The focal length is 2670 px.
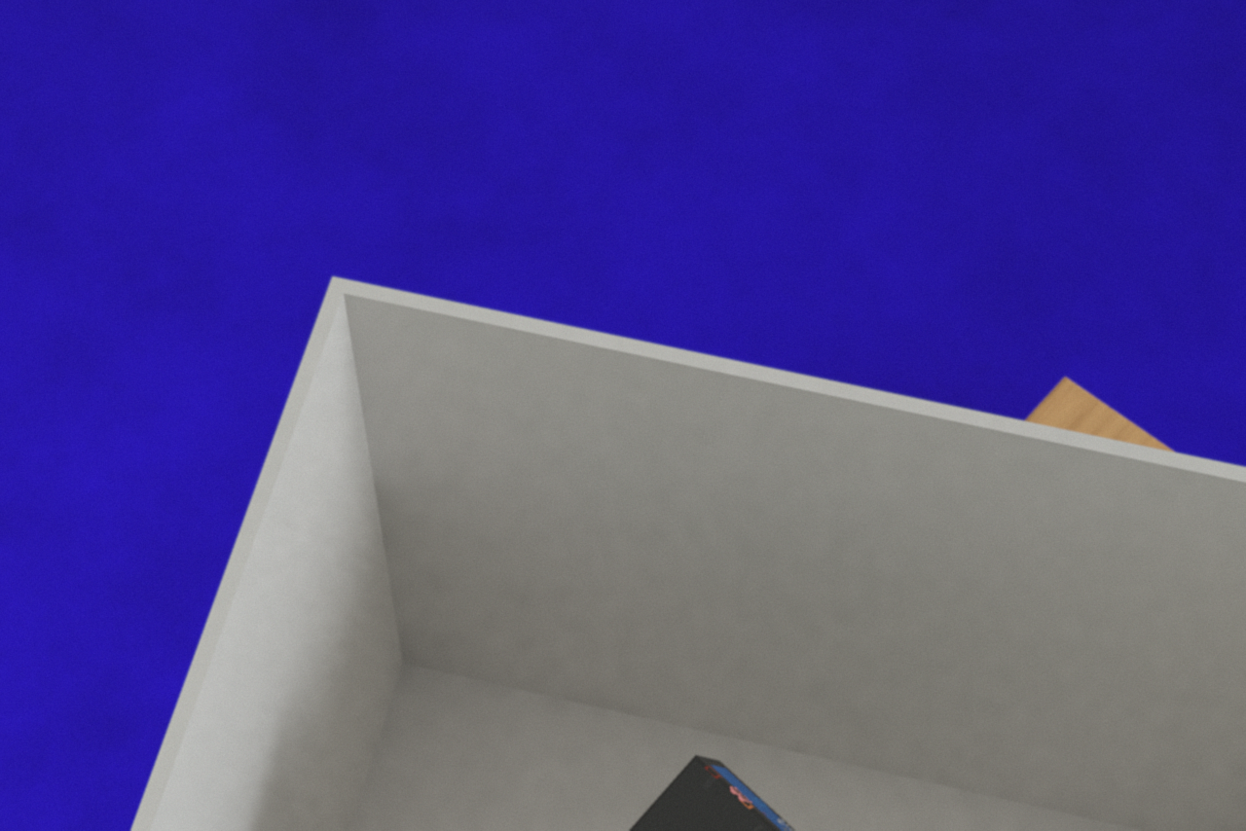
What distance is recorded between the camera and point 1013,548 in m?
0.704

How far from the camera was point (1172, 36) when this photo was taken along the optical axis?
3.281 ft

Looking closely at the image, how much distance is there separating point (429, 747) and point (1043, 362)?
254 mm

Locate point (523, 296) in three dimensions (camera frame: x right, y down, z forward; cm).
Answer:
(-3.5, -4.2, 94.0)

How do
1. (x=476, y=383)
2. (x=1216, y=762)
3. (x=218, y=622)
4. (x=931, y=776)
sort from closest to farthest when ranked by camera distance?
1. (x=218, y=622)
2. (x=476, y=383)
3. (x=1216, y=762)
4. (x=931, y=776)

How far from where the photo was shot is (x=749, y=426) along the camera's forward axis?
2.244 feet

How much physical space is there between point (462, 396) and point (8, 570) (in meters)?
0.246

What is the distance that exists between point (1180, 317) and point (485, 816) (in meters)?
0.304

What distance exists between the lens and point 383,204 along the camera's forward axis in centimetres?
96.0

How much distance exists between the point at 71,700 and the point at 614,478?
0.234m

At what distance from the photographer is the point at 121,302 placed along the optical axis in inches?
36.94

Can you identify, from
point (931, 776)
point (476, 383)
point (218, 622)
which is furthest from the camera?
point (931, 776)

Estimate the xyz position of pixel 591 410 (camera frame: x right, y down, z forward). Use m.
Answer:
(-0.008, -0.001, 0.696)

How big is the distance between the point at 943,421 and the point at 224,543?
31.5 centimetres

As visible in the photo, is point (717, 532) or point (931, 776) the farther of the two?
point (931, 776)

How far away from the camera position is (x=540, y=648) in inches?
32.61

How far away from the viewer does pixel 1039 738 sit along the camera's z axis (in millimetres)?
796

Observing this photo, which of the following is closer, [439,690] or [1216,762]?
[1216,762]

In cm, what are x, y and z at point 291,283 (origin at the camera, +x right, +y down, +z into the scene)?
(-11.7, -4.7, 94.2)

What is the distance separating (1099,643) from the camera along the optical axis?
29.02 inches

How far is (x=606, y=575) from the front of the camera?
2.542 feet

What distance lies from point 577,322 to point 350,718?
0.637 feet
